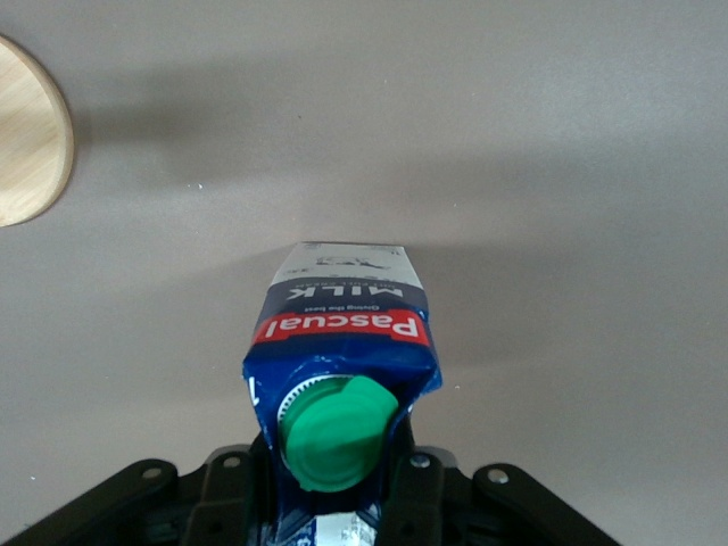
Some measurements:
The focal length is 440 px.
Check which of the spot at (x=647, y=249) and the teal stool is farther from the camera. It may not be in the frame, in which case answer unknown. unknown
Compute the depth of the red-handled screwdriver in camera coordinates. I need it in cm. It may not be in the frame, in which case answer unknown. unknown
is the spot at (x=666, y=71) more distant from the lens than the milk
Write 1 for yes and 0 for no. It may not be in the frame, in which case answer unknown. 1
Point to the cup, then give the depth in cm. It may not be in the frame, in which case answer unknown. unknown
